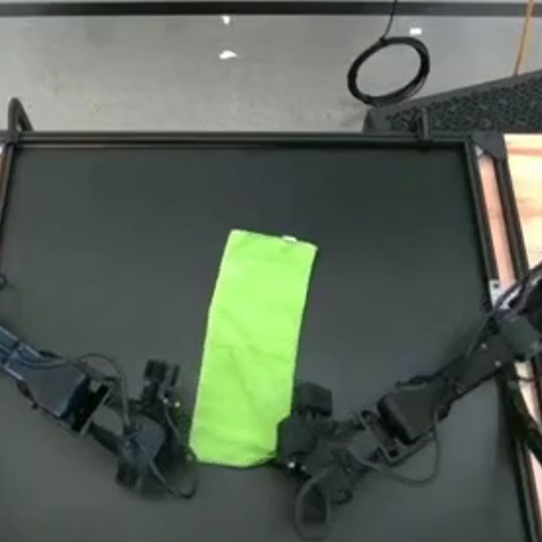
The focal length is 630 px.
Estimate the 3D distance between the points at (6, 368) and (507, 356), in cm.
55.5
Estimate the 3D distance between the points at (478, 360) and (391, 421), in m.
0.142
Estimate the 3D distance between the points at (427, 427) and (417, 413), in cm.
1.9
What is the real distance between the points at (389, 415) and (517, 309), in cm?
20.9
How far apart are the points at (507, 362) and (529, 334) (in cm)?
3.9
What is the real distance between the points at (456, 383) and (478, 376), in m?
0.029
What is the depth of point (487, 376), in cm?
68.7
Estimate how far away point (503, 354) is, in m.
0.671
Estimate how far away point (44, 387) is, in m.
0.746
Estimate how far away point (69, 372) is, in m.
0.764
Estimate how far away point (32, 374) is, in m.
0.738
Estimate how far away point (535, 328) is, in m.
0.657
